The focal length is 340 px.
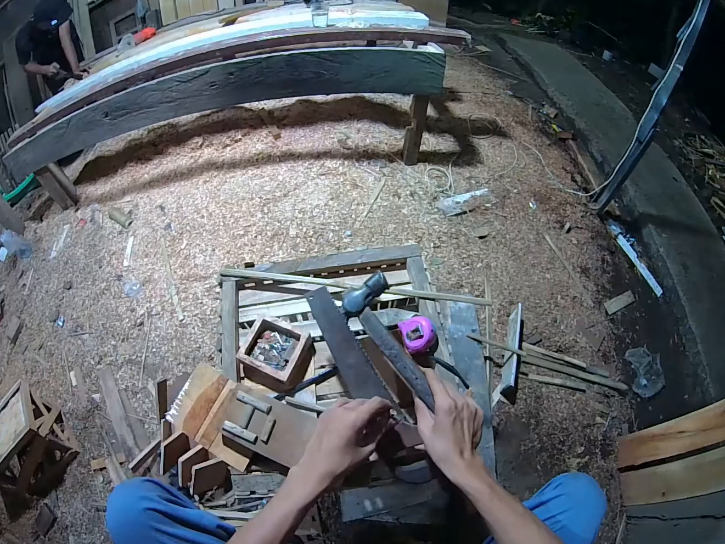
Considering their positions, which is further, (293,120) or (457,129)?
(457,129)

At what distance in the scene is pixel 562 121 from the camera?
2.156 m

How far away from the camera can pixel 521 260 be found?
1.171 metres

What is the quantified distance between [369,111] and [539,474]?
157.3 cm

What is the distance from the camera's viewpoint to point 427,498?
737 millimetres

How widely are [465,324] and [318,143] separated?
3.198 ft

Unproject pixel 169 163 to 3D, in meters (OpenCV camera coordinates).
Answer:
(-0.890, -0.525, 1.331)

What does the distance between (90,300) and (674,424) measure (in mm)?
2011

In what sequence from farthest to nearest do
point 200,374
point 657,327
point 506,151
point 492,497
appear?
point 506,151 > point 657,327 > point 200,374 > point 492,497

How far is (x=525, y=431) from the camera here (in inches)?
32.81

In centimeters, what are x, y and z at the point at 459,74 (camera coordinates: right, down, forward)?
(70.4, -148.4, 213.8)

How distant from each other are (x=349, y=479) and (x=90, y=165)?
1.985 metres

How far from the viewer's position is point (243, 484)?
0.430 m

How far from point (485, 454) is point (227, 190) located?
4.322ft

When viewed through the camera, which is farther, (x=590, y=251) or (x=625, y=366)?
(x=590, y=251)

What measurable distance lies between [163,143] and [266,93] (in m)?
0.660

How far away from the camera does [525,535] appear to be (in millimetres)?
272

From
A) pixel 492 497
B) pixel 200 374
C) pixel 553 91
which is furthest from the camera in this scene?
pixel 553 91

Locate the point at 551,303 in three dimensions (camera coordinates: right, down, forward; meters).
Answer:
(0.672, 0.098, 1.070)

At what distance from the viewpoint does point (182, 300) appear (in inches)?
40.91

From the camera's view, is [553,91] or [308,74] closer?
[308,74]

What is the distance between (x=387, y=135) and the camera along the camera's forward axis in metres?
1.422

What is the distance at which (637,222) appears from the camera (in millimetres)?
1389
